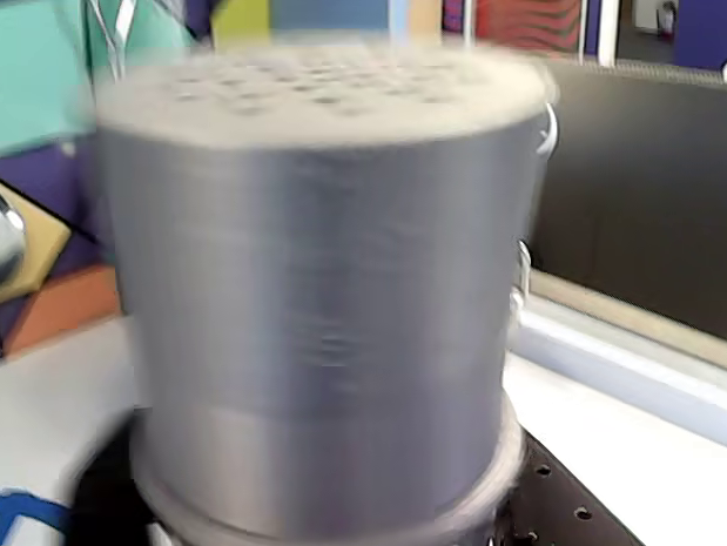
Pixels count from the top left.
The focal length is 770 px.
Query: Between point (591, 478) and point (46, 319), which is nearer the lens? Reply in plain English.
Result: Point (591, 478) is nearer the lens.
Query: I'd like the distance from the camera to point (127, 9). Reply in plain English.
Result: Its depth is about 25.8 centimeters.
Query: Find the distance between point (132, 375) and the camera. Reply in plain English.
Result: Maybe 26.2 centimeters.
Query: the depth at point (116, 44)? Reply in plain English.
Result: The camera is 26.0 centimeters from point (116, 44).
Query: At what distance from the camera does point (148, 45) appear? Reply in plain English.
Result: I'd say 26.6 centimeters.
Query: What's the distance to point (92, 199) from the camera position? Reply in plain English.
Result: That's 27.6 centimeters.
